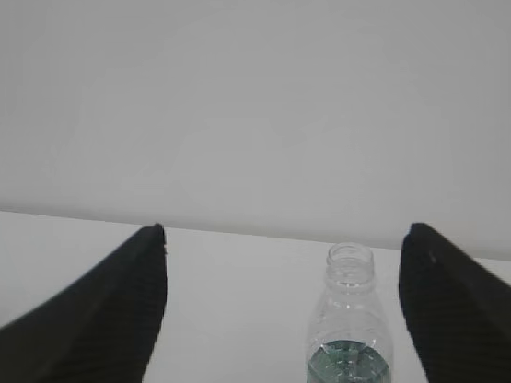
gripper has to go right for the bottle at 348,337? yep
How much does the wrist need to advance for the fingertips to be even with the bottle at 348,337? 0.10 m more.
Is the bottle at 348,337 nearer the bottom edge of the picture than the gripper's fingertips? Yep.
